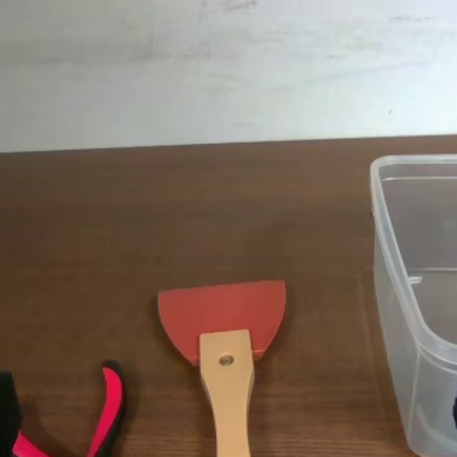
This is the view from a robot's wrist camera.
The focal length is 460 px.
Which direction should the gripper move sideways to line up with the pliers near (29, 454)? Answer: left
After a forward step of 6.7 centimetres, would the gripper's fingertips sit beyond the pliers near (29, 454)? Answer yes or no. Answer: no
